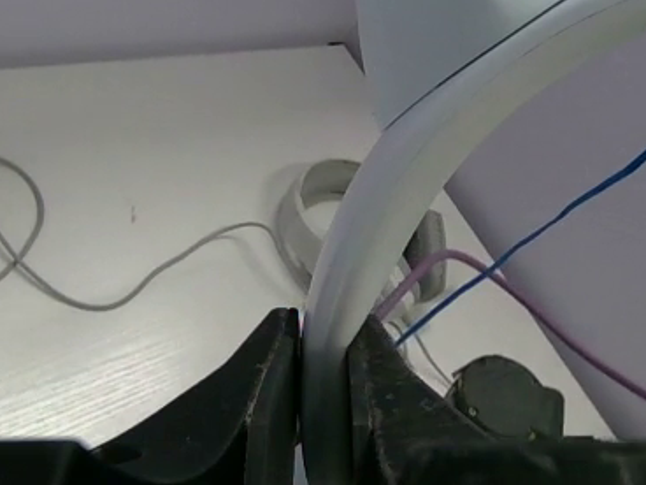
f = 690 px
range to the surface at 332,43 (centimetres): 101.2
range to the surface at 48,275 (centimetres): 59.0
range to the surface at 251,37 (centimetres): 88.3
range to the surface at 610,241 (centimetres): 82.4
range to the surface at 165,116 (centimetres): 75.7
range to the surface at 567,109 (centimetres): 81.8
